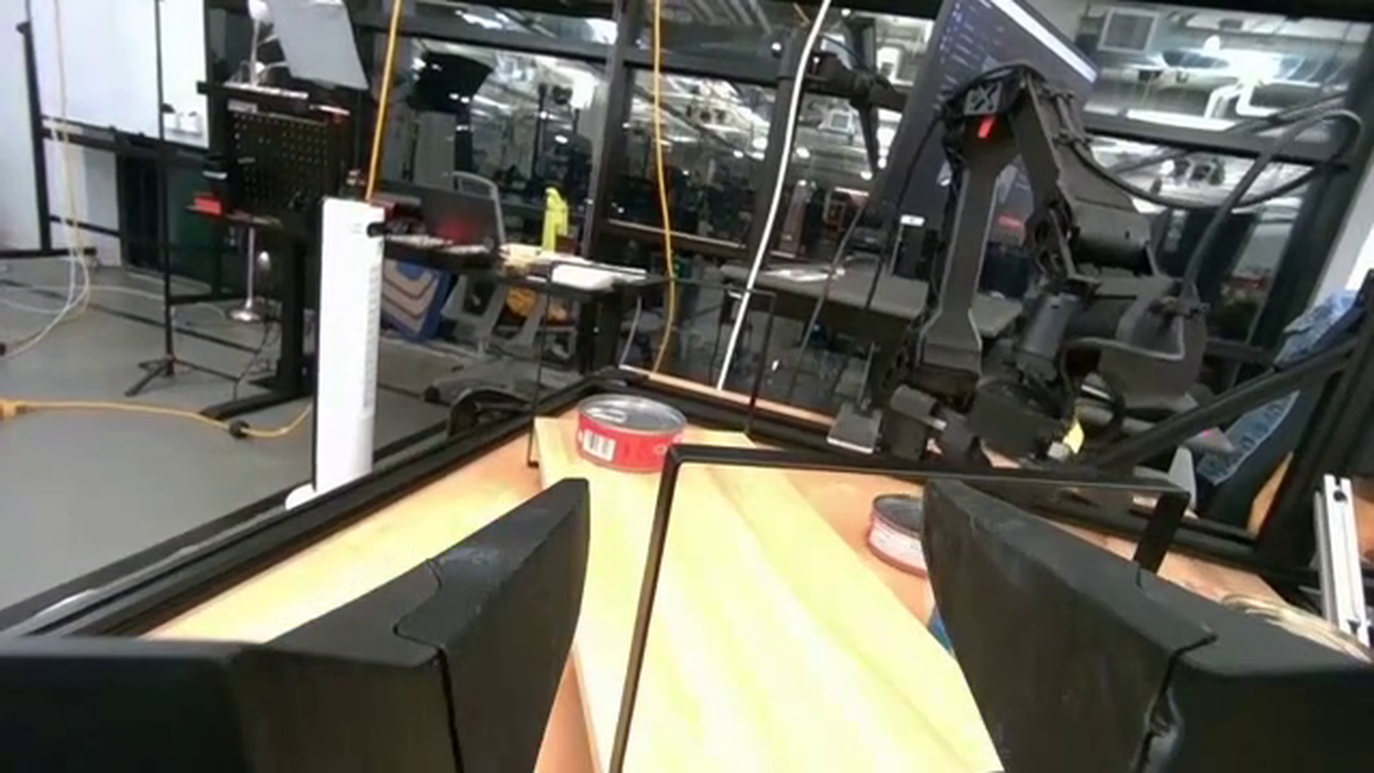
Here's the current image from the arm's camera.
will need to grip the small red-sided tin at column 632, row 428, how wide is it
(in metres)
Approx. 0.080 metres.
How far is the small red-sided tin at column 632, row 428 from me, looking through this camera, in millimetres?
Approx. 526 millimetres.
